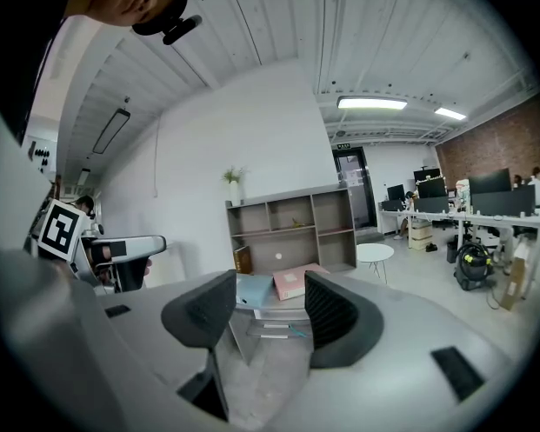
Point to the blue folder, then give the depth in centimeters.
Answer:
(252, 289), 68.5 centimeters

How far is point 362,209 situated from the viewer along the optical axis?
3272 mm

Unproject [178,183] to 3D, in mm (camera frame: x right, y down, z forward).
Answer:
(-1009, -347, 1254)

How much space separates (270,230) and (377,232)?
12.423 ft

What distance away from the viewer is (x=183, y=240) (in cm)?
126.7

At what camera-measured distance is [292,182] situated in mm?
1000

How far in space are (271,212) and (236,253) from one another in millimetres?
415

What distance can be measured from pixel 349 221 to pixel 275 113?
3.641ft

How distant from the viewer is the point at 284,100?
3.195 feet

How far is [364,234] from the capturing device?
3201mm

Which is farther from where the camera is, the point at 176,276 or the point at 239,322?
the point at 176,276

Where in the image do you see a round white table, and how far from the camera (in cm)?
[374,251], 105.9 cm

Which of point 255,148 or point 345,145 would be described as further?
point 345,145

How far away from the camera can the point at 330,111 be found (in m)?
1.952

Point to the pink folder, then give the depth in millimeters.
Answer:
[294,281], 716 millimeters

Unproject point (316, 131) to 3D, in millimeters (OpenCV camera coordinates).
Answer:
(392, -700, 937)

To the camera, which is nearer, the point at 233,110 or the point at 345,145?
the point at 233,110

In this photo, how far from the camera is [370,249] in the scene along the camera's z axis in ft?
3.739

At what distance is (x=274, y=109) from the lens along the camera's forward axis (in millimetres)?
999

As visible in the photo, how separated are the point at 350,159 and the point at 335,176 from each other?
10.752 ft
